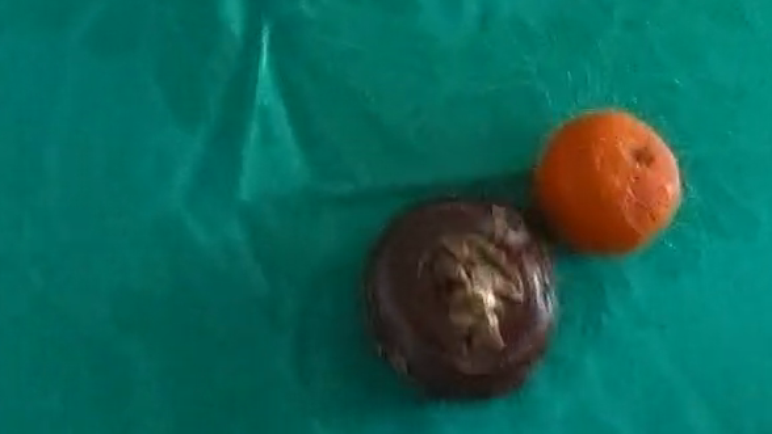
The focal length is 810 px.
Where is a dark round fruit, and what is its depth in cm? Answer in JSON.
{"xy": [461, 303], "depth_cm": 16.2}
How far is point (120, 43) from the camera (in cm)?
19.7
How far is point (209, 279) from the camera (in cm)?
18.3
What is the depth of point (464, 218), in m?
0.17
